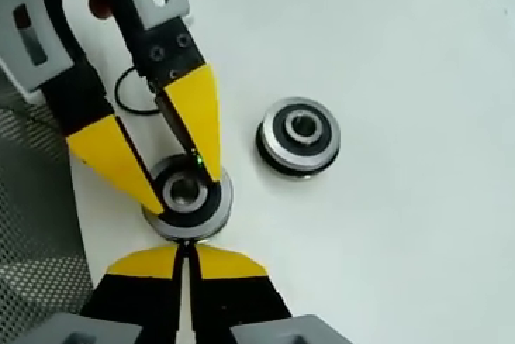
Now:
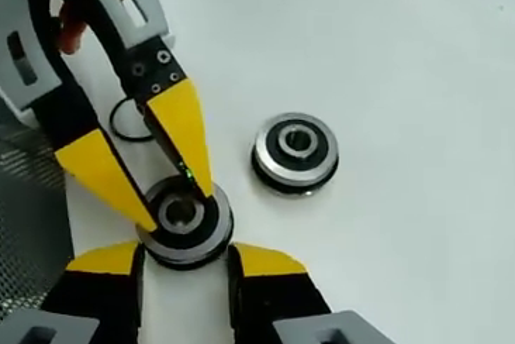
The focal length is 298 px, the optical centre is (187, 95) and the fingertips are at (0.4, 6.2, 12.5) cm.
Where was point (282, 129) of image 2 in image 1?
[289, 113]
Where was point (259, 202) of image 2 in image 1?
[260, 182]
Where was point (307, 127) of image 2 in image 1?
[313, 113]
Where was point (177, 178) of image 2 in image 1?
[183, 157]
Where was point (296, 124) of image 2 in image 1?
[302, 110]
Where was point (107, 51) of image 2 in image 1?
[121, 25]
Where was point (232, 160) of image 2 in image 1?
[237, 137]
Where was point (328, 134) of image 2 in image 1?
[332, 122]
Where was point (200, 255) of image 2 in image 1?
[200, 234]
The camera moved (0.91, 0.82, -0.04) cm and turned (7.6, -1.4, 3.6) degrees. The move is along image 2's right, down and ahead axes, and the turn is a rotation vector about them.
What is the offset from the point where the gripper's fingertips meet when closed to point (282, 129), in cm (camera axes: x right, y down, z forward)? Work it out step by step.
Match in image 1: (289, 113)
Lens distortion: small
Corrected for the turn = (289, 113) rotated by (-7.6, 1.4, -3.6) degrees = (301, 147)
Disparity in x = 301 - 282 = 19 px
Pixels from centre = 301 - 187 = 114 px
Depth = (focal length · move right - pixels from centre · move ahead) / disparity = (298 · 0.91 - 114 · (-0.04)) / 19 = (271.18 - (-4.56)) / 19 = 275.74 / 19 = 14.5 cm
Right of the camera ≈ 4.8 cm
Down from the camera ≈ 1.7 cm
From the fingertips = (right, down, depth) - fingertips = (4.8, 1.7, 14.5) - (0.4, 6.2, 12.5) = (4.4, -4.5, 2.0) cm
Would the fingertips close on that exact spot? no
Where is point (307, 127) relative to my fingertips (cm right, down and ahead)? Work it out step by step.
Match in image 1: (313, 113)
Lens distortion: small
Corrected for the turn = (313, 113) rotated by (-7.6, 1.4, -3.6) degrees = (326, 145)
Disparity in x = 326 - 307 = 19 px
Pixels from centre = 326 - 187 = 139 px
Depth = (focal length · move right - pixels from centre · move ahead) / disparity = (298 · 0.91 - 139 · (-0.04)) / 19 = (271.18 - (-5.56)) / 19 = 276.74 / 19 = 14.6 cm
Right of the camera ≈ 6.3 cm
Down from the camera ≈ 1.6 cm
From the fingertips = (right, down, depth) - fingertips = (6.3, 1.6, 14.6) - (0.4, 6.2, 12.5) = (5.9, -4.6, 2.1) cm
Would the fingertips close on that exact spot? no
